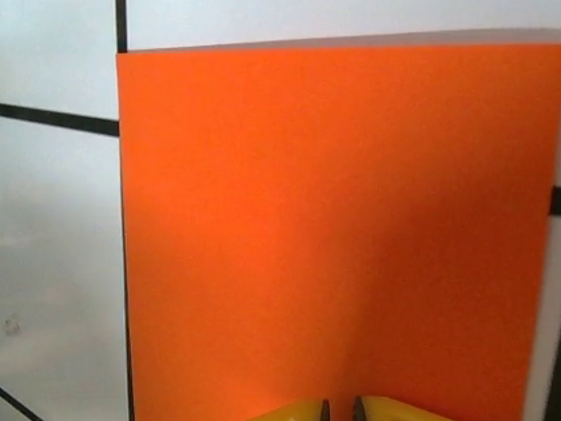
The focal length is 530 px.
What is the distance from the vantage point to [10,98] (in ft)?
0.52

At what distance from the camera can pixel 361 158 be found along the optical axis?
85 millimetres

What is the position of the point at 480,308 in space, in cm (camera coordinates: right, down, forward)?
(3.0, 1.4, 7.5)

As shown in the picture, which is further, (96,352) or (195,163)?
(96,352)

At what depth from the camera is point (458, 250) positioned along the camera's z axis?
0.08 meters

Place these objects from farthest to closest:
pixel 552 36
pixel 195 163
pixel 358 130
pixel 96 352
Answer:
pixel 96 352, pixel 195 163, pixel 358 130, pixel 552 36

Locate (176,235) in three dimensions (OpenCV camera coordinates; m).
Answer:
(-0.022, 0.006, 0.118)

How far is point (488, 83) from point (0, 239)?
160mm

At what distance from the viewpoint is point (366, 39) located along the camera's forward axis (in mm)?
82

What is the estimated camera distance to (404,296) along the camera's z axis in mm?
84

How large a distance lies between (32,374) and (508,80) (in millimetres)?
170

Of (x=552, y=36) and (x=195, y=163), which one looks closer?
(x=552, y=36)

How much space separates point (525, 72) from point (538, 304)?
32 millimetres

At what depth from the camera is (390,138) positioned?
8.1 centimetres

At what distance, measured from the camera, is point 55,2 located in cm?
13.6

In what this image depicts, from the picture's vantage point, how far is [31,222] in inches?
6.33

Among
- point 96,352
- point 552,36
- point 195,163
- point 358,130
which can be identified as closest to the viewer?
point 552,36

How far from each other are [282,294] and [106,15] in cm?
7.5

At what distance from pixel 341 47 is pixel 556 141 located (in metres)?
0.04

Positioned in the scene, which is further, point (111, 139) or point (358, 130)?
point (111, 139)

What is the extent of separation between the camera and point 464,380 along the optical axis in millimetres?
79

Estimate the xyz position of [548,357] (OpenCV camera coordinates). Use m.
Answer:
(0.038, 0.021, 0.070)
